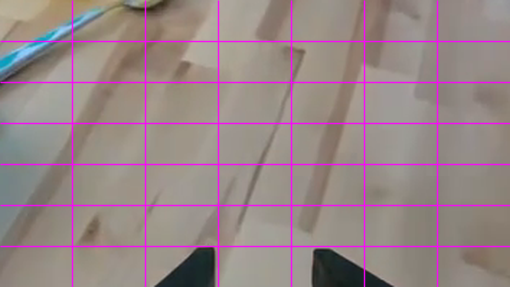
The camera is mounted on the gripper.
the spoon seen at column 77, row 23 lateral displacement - 126 mm left.
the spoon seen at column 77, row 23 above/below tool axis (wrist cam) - 50 mm up.
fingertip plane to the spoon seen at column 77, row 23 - 288 mm.
